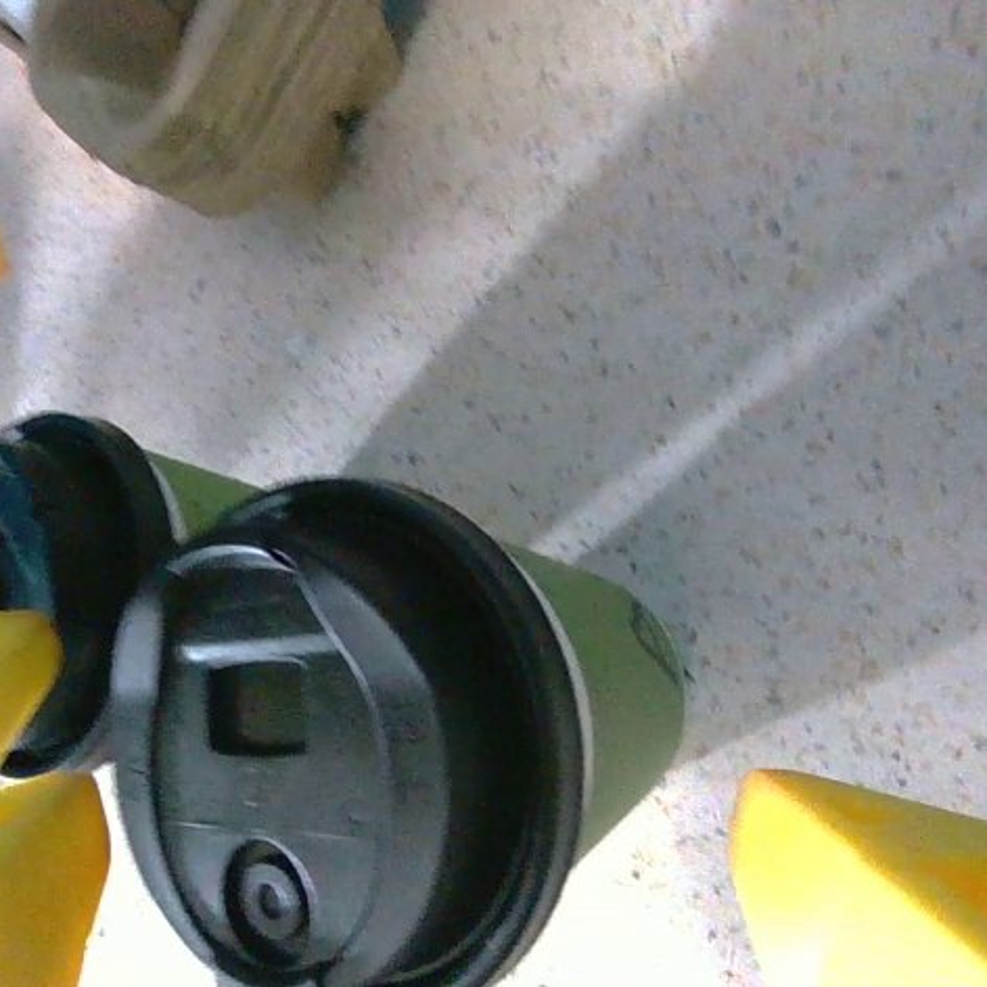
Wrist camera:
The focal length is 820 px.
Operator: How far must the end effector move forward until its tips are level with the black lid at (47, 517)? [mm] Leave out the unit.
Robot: 82
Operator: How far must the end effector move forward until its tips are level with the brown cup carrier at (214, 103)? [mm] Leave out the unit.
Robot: 190
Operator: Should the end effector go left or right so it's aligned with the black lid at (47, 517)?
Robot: left
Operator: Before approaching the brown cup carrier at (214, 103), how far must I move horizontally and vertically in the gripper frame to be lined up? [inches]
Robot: left 2.2, up 2.9
